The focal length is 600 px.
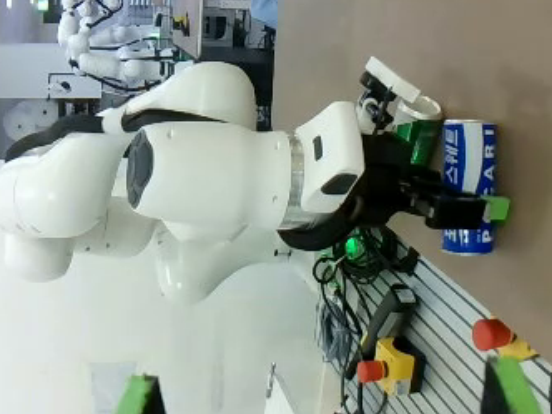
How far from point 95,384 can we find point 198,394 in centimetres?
38.5

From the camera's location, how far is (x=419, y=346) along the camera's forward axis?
0.968 metres

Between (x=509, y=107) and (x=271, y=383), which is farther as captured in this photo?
(x=271, y=383)

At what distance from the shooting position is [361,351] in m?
1.055

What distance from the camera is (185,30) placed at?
2.959 m

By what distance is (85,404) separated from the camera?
2.069 metres

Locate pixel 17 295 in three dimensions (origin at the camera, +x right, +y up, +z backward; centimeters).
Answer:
(-88.4, -30.5, -191.9)

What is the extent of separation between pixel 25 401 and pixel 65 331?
1.116ft

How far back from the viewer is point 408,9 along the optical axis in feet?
2.393

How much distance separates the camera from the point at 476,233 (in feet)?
1.867

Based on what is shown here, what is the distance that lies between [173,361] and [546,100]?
72.56 inches

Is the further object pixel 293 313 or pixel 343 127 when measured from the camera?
pixel 293 313

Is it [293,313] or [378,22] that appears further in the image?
[293,313]

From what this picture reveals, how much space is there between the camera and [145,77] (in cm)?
302.9

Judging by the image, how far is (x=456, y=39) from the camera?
2.079ft

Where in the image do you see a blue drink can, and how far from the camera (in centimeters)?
(466,162), 56.4 centimeters

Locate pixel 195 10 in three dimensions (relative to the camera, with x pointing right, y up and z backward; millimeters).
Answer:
(-388, 939, -2764)

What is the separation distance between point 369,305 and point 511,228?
1.847 feet
